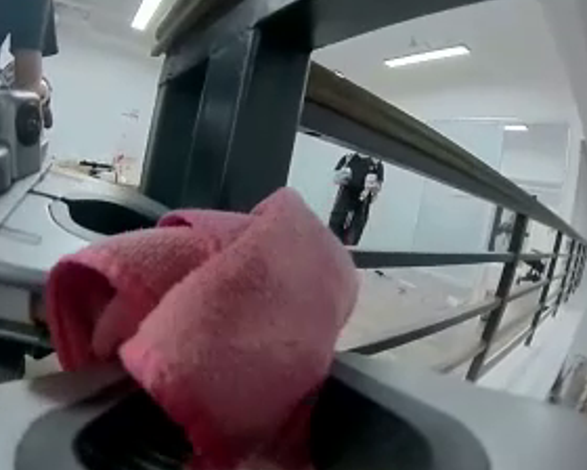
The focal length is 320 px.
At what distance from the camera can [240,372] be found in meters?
0.080

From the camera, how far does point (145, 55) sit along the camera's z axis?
15.037 feet

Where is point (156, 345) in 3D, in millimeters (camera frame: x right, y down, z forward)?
(-34, 29, 76)

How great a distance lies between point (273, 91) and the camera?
15.7cm

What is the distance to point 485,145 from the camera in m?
3.863

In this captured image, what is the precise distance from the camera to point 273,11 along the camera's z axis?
0.134 meters

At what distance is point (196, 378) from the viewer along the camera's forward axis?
76mm

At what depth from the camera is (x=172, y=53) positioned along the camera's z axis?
26.3 centimetres

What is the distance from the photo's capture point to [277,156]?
6.51 inches

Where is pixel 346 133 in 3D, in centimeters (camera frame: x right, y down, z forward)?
(7.3, -13.4, 40.5)

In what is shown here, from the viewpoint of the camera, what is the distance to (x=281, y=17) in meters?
0.136

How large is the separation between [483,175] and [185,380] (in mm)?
801

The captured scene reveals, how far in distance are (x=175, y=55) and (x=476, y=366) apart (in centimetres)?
137.4

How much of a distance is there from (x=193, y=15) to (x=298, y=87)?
12.7 centimetres

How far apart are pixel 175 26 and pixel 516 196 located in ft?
3.462

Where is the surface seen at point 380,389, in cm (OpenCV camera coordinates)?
(2.4, 4.3, 8.5)
